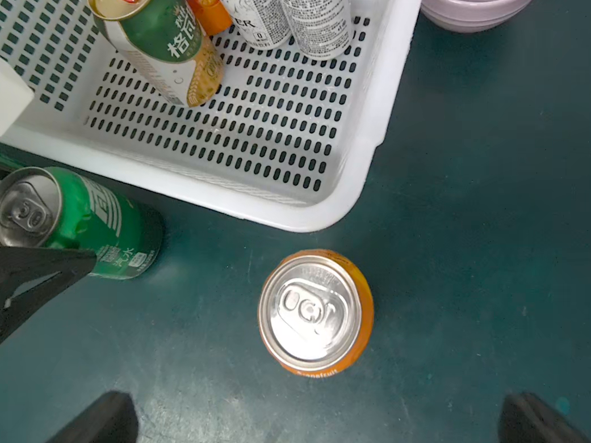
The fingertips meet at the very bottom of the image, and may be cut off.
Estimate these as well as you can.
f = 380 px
how far ahead of the gripper tips is the white basket at x=266, y=156 along its axis
Give it in millimeters. No need to be exact. Spell it out. Two hundred seventy-two millimetres.
Current distance from fingertips to the green can at x=50, y=208 (millimeters)? No need to be exact. Spell it out. Two hundred twenty-seven millimetres.
In this wrist-cam shot, is the white basket at x=266, y=156 on the left or the right side of the fingers? Left.
